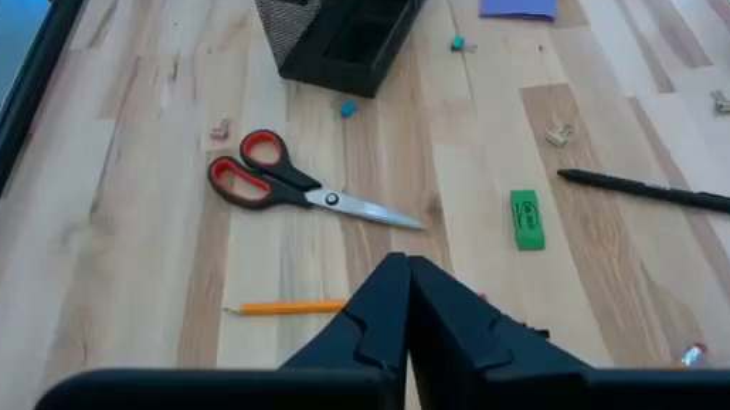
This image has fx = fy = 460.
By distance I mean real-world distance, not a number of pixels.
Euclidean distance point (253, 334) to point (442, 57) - 31.2 cm
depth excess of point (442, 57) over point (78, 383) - 42.0 cm
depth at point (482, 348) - 6.3 cm
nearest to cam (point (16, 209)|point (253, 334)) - point (253, 334)
